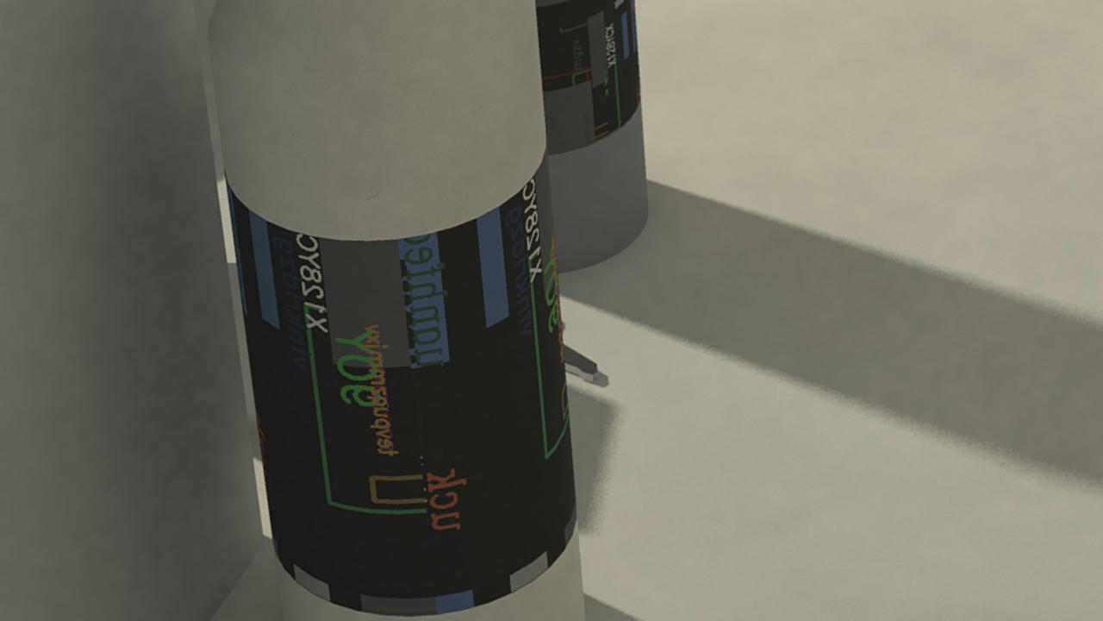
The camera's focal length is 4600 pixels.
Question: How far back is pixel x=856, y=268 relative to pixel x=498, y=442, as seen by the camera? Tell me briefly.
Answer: About 0.20 m.

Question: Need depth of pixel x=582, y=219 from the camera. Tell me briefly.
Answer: Pixel x=582, y=219 sits about 1.29 m away.

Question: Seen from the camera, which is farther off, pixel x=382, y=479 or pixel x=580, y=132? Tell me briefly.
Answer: Pixel x=580, y=132 is further.

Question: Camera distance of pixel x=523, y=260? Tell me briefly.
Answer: The depth is 1.07 m.

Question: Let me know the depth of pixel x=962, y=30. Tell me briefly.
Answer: Pixel x=962, y=30 sits about 1.39 m away.

